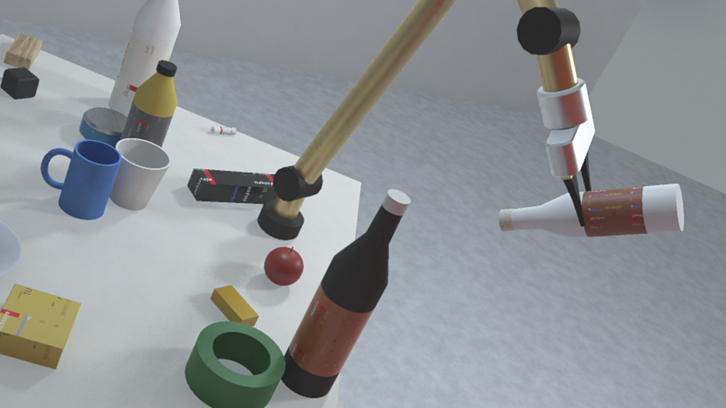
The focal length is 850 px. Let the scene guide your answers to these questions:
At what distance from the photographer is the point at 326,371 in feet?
3.579

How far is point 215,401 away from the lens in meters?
1.020

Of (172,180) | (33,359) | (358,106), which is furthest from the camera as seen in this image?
(172,180)

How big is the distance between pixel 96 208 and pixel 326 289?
1.294 ft

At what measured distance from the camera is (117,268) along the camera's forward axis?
45.98 inches

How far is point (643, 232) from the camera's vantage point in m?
1.073

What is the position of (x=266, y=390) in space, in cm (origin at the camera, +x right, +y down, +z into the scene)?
(-11.6, 22.6, 103.2)

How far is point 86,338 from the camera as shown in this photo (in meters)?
1.033

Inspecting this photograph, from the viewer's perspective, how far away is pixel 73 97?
1509mm

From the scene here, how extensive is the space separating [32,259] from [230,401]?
13.05 inches

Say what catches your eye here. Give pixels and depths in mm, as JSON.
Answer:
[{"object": "bottle", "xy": [604, 213], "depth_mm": 1076}, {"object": "block", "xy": [23, 51], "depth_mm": 1524}, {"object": "box", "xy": [36, 325], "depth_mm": 971}, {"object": "plug", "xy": [19, 82], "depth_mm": 1406}]

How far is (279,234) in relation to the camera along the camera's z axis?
1392 mm

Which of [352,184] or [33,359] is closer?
[33,359]

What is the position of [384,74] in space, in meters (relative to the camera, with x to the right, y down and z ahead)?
(0.031, -0.189, 1.238)

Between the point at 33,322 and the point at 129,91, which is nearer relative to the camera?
the point at 33,322

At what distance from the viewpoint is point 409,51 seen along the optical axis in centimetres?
121.7

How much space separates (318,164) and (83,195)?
1.166 ft

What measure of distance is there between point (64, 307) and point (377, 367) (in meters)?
1.908
